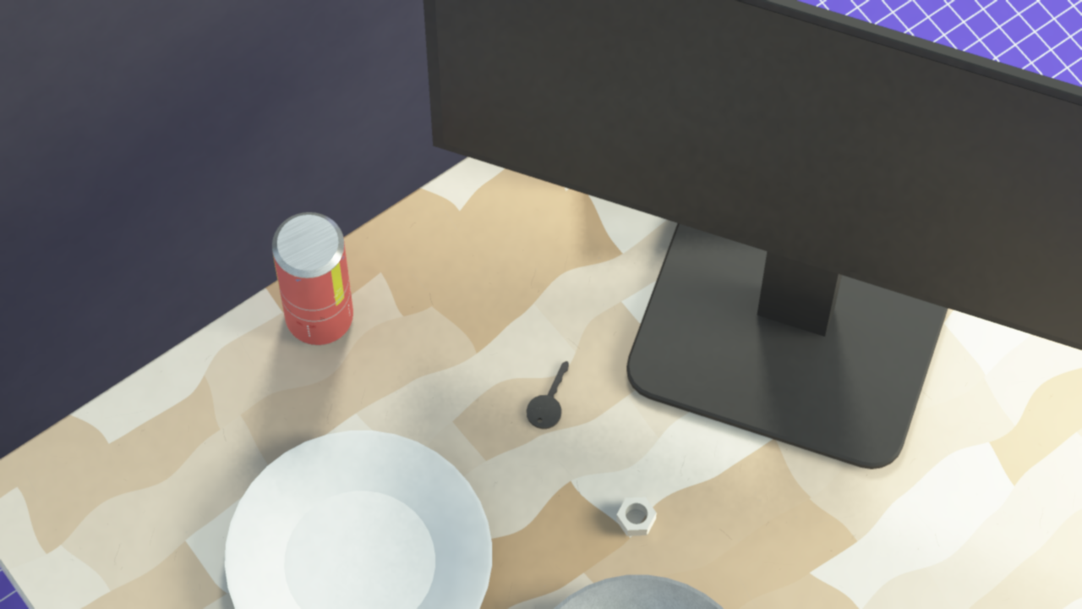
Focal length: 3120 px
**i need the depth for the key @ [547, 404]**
About 2.38 m.

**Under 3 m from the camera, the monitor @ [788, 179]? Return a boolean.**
True

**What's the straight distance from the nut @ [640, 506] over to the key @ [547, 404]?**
About 0.11 m.

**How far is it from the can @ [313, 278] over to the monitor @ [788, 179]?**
About 0.37 m.

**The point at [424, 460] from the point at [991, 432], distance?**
About 0.43 m.

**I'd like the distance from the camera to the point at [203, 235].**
About 3.01 m.

